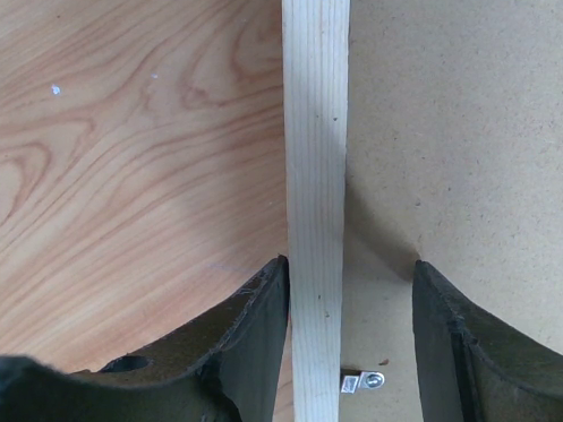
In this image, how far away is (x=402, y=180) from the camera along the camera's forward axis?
6.90 inches

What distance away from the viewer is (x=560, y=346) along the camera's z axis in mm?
192

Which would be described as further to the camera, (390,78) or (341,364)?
(341,364)

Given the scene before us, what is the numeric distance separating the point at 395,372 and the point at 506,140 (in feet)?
0.357

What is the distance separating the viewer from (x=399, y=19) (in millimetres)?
153

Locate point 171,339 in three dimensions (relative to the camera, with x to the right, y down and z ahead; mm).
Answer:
(-19, 23, 91)

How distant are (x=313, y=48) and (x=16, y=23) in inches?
3.59

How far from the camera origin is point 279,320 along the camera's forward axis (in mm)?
129

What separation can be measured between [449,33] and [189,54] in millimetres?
84

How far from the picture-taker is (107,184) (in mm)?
181

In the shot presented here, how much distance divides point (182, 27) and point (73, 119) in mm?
48

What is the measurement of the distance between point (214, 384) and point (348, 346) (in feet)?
0.468

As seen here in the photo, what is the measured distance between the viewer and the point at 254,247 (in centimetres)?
18.7

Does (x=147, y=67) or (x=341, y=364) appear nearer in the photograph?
(x=147, y=67)

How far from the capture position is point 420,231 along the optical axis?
0.597ft

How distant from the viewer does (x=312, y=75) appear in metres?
0.153

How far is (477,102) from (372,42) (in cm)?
4.2

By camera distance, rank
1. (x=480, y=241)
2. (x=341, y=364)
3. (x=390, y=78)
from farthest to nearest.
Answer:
(x=341, y=364), (x=480, y=241), (x=390, y=78)

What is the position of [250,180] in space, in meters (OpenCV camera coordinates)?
(-0.010, -0.011, 0.177)

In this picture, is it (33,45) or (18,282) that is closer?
(33,45)

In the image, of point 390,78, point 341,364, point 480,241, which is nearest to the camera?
point 390,78

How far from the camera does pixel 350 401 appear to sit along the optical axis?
216mm

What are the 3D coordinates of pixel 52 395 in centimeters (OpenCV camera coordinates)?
(-1.7, 1.4, 3.9)
